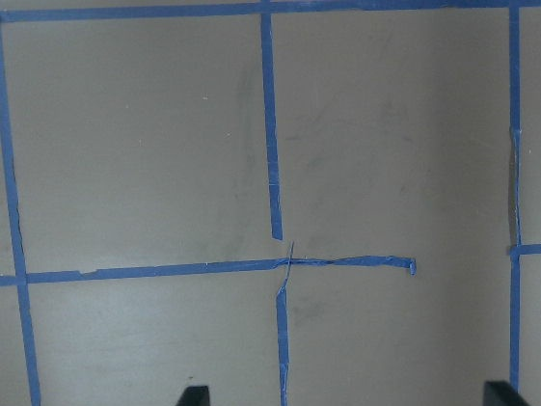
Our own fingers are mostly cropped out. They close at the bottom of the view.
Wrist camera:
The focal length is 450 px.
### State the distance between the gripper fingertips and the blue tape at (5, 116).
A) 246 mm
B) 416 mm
B

